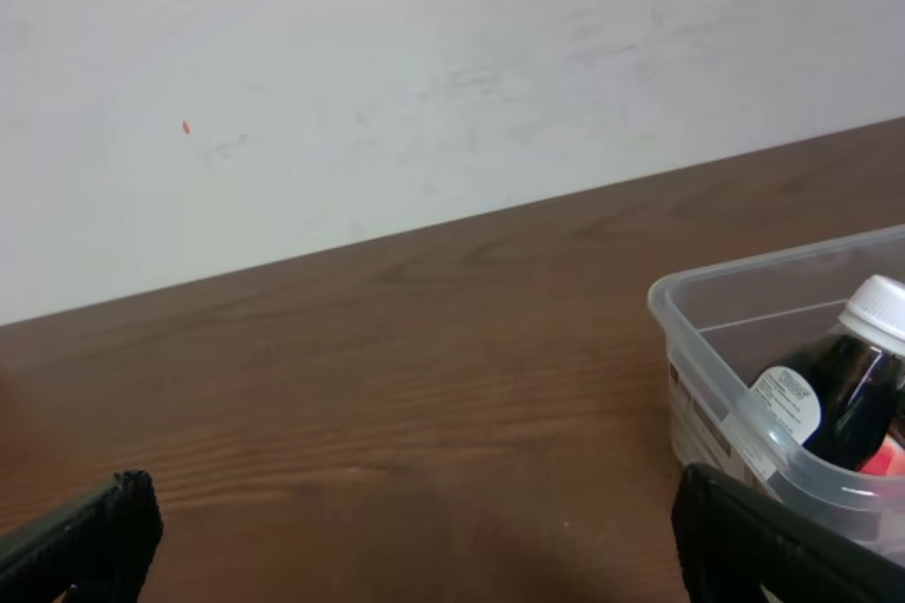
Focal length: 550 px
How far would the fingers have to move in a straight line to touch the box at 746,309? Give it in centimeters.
About 24.3 cm straight-line.
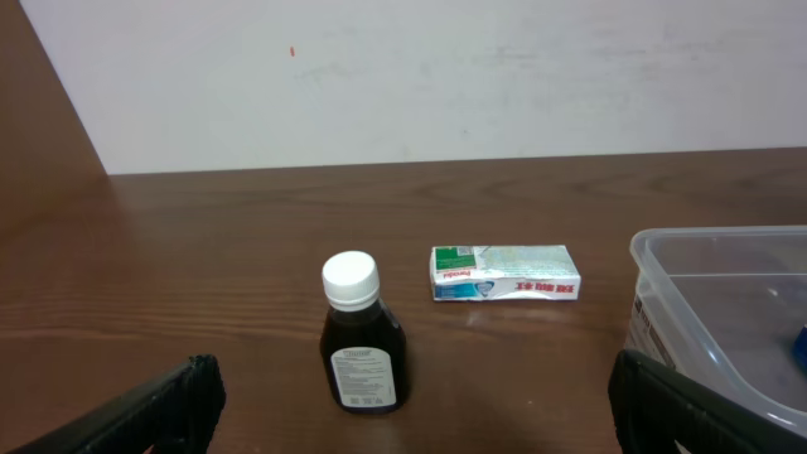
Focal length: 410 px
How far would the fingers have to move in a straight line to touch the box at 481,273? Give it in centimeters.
About 24.7 cm straight-line.
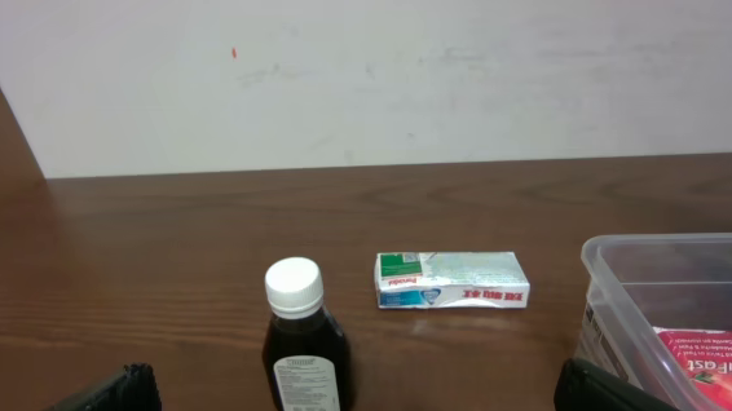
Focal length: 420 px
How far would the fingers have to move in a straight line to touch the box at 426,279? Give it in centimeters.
About 24.8 cm straight-line.
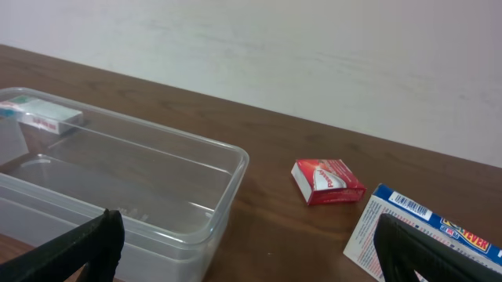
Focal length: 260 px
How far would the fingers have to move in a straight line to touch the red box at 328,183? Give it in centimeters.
About 27.9 cm straight-line.
